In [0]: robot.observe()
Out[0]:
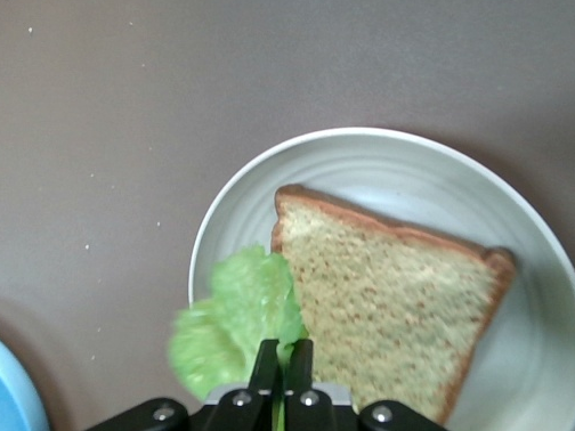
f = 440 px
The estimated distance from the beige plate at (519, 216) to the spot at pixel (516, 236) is 13 millimetres.
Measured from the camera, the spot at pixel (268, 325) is 167 millimetres away.
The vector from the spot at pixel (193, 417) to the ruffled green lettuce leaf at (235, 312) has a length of 63 millimetres.
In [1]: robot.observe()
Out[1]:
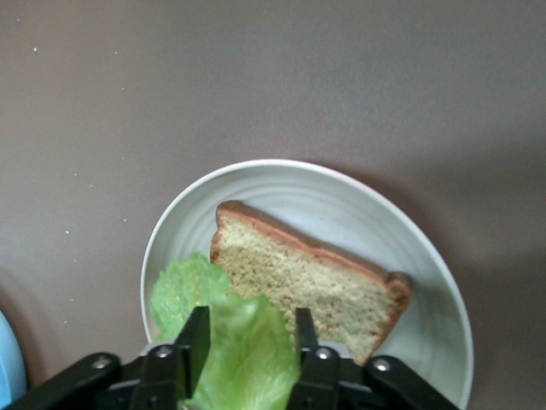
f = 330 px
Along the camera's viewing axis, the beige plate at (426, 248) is 152 millimetres out.
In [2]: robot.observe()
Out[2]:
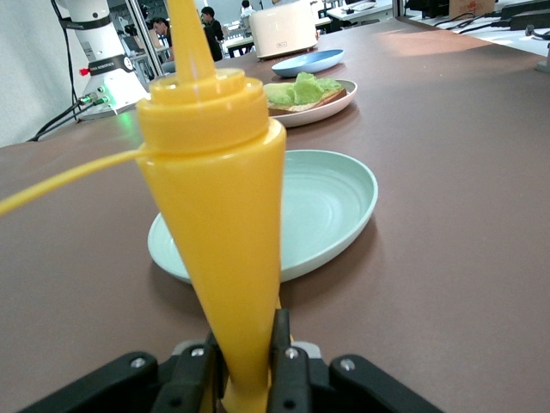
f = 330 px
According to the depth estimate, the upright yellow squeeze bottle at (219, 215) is 92 millimetres from the camera.
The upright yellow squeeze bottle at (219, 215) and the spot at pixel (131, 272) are 233 millimetres apart.
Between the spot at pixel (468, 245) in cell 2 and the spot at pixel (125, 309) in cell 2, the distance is 251 millimetres.
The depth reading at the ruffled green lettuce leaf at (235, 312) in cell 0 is 181 millimetres.
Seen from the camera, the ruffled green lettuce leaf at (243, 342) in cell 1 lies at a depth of 151 millimetres.
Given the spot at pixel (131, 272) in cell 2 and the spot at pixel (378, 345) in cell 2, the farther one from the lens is the spot at pixel (131, 272) in cell 2.
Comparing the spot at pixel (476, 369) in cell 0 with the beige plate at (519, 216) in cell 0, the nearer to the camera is the beige plate at (519, 216) in cell 0.
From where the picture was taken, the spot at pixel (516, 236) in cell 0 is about 183 millimetres away.
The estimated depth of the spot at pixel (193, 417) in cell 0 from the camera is 120 millimetres.
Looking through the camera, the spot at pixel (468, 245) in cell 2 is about 225 millimetres away.
